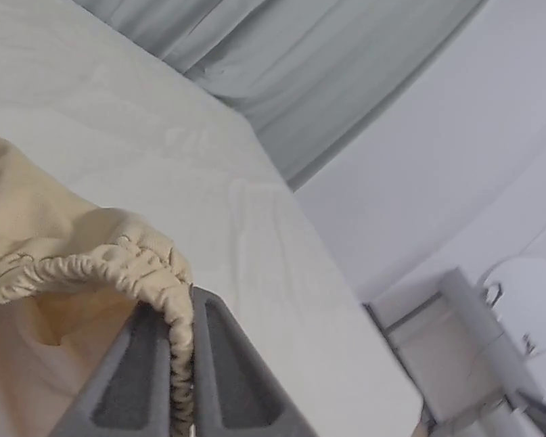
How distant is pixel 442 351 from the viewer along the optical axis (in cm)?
256.9

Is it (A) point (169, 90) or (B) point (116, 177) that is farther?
(A) point (169, 90)

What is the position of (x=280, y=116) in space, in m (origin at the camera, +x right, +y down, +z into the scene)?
(0.052, -0.534, 1.850)

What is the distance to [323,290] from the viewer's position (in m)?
1.047

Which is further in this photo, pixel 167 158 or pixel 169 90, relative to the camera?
pixel 169 90

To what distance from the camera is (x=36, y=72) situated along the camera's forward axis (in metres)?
0.489

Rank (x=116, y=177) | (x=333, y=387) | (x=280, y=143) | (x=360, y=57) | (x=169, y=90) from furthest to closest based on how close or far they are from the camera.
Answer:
(x=280, y=143) → (x=360, y=57) → (x=169, y=90) → (x=333, y=387) → (x=116, y=177)

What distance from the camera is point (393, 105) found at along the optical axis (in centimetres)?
221.7

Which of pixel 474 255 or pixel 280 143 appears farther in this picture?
pixel 474 255

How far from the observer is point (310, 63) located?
1640 millimetres

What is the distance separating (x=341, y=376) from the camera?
0.797 metres

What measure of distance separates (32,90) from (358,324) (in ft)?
3.529

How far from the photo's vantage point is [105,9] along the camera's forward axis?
95.5 centimetres

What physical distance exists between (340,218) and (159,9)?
1.685m

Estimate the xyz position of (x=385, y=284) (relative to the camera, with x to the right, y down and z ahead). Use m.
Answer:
(0.761, 0.457, 2.470)

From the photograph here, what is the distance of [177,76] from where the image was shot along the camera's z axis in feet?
4.148

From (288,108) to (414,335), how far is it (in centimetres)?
191.1

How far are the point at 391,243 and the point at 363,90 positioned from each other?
0.942m

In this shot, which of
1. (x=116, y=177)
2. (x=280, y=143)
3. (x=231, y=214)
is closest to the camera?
(x=116, y=177)

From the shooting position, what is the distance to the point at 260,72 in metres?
1.515

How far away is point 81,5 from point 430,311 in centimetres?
283.2

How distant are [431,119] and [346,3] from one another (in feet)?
3.346

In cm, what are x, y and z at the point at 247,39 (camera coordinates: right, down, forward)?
(-8.0, -74.6, 136.0)
